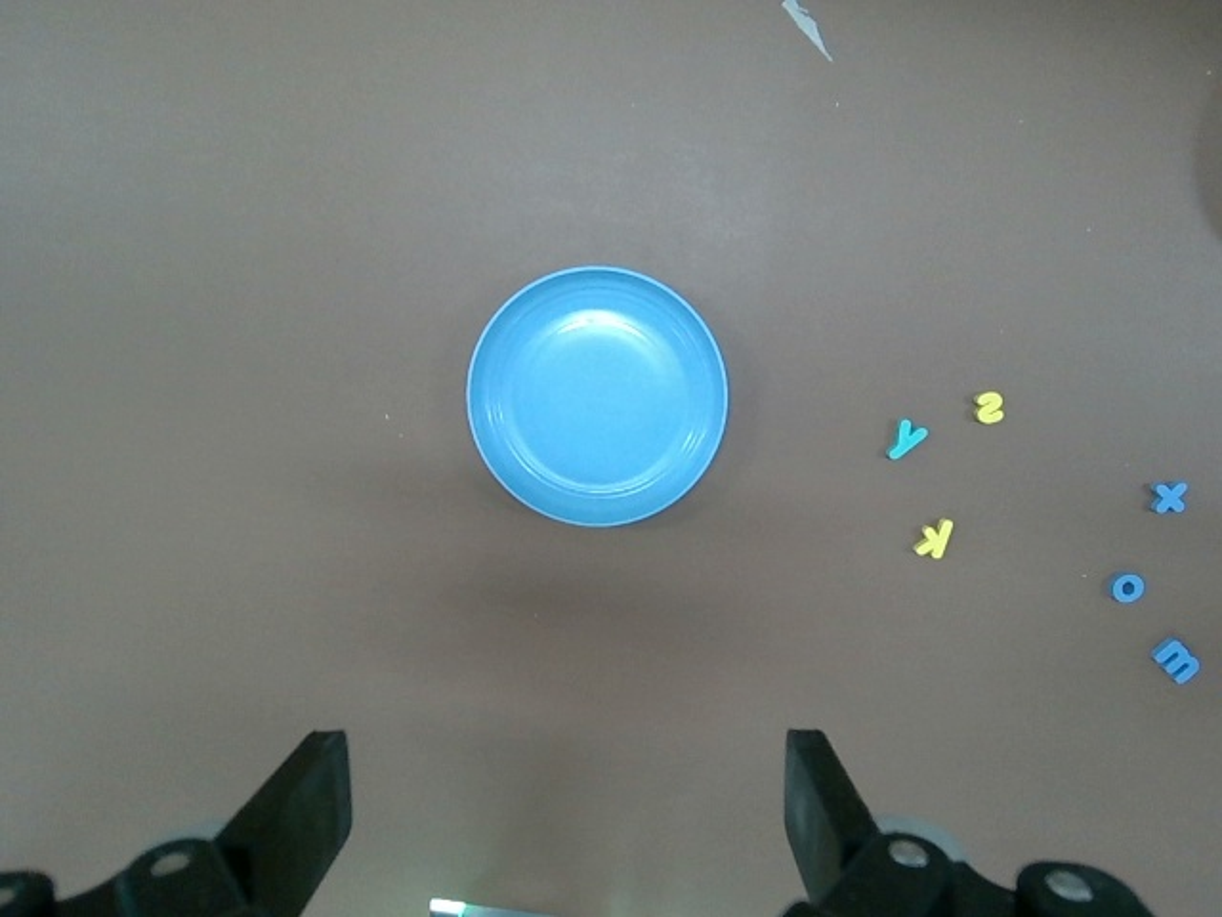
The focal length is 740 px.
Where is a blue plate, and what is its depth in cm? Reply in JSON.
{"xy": [596, 381], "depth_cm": 57.3}
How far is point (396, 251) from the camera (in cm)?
56.3
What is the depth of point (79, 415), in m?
0.589
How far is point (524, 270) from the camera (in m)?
0.566
